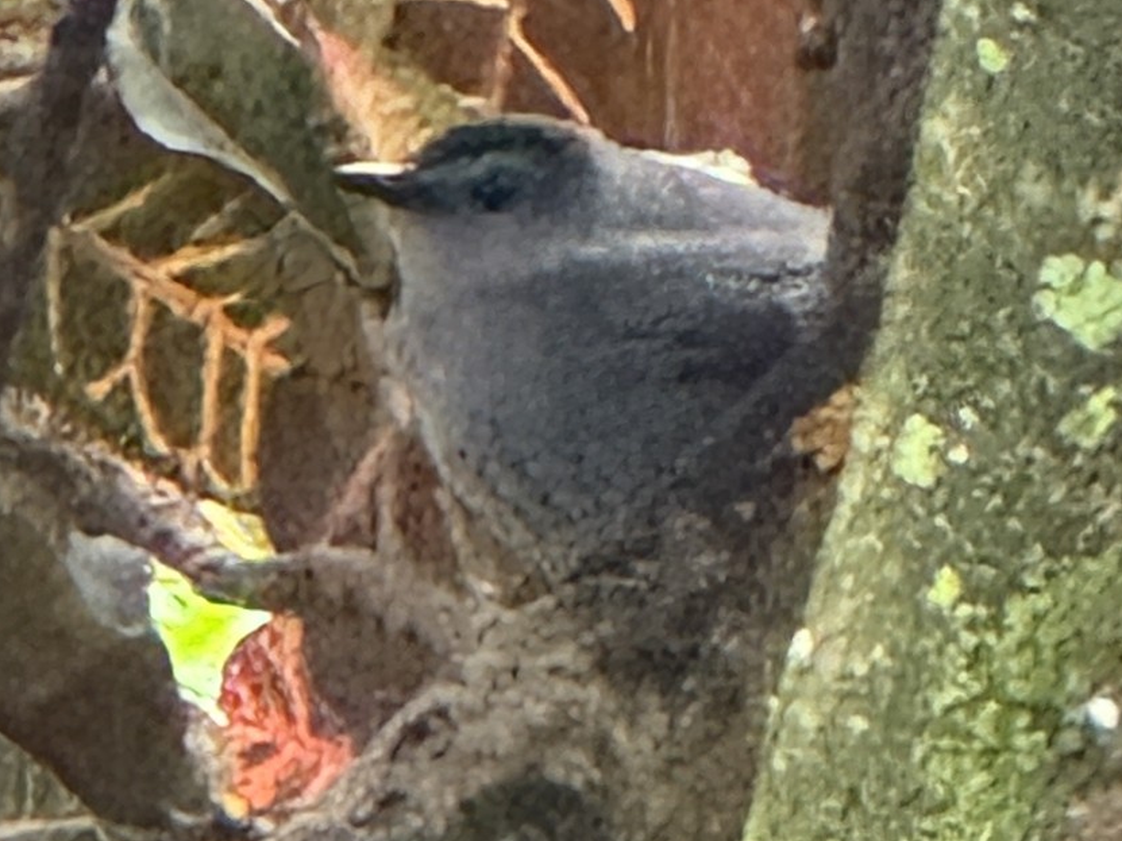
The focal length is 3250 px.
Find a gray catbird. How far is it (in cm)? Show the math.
Location: (597, 331)
Edges: (339, 172), (787, 424)
Apparent span = √((787 - 339)² + (424 - 172)²) = 514 px
Actual span ≈ 9.0 cm
Distance from the camera = focal length × actual span / apparent span = 3250 × 9.0 / 514 = 56.9 cm
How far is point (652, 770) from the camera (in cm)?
55.5
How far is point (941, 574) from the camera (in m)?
0.484
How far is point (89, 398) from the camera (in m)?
0.633
